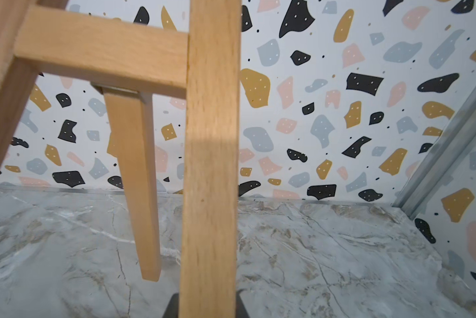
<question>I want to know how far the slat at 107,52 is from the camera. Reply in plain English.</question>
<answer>Approximately 0.082 metres.</answer>
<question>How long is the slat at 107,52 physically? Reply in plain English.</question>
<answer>I'd put the slat at 107,52 at 0.063 metres.</answer>
